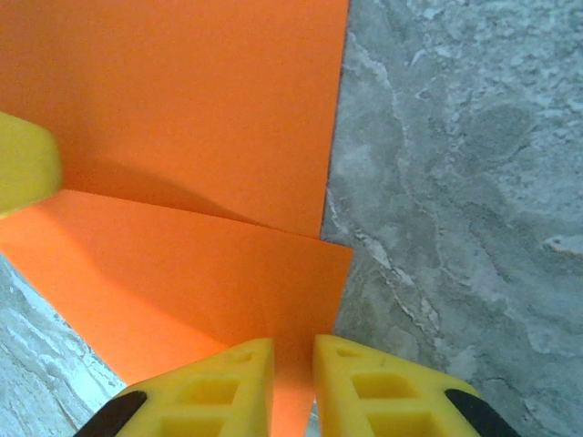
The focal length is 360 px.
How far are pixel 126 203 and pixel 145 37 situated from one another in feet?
0.15

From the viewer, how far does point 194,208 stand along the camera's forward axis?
98 millimetres

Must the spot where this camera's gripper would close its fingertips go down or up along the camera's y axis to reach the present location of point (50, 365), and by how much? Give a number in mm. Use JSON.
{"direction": "down", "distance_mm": 24}

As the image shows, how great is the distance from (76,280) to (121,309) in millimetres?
20

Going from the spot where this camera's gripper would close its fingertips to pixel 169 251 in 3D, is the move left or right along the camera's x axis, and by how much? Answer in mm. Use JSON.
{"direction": "left", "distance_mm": 37}

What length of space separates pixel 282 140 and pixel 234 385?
5.6 centimetres

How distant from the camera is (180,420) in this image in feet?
0.19

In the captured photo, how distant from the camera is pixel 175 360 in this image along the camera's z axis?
113mm

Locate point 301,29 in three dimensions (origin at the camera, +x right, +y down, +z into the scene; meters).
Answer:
(0.002, -0.044, 0.081)

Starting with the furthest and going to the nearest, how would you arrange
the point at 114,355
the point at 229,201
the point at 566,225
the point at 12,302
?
the point at 12,302 > the point at 114,355 > the point at 229,201 > the point at 566,225

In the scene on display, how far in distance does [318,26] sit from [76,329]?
130 millimetres

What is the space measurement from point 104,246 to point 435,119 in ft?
0.33

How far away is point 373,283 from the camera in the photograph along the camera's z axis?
0.282 ft

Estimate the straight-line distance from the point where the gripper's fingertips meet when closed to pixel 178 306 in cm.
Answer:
3.9

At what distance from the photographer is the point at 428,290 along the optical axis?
0.267 ft

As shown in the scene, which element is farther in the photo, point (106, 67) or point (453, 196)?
point (106, 67)

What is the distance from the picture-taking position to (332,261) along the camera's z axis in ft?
0.29

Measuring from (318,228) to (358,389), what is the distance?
0.121ft

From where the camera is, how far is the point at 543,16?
0.07 meters

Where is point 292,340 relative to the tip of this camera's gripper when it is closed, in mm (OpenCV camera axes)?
(-1, -3, 2)

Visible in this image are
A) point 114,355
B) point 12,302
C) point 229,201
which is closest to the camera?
point 229,201

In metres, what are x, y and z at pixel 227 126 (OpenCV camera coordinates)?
(-0.017, -0.024, 0.091)

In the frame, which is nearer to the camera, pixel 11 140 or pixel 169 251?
pixel 11 140

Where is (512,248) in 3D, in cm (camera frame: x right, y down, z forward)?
(4.6, 0.6, 7.3)

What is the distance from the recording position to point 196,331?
0.11 m

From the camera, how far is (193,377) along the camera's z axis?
0.07m

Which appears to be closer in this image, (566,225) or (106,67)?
(566,225)
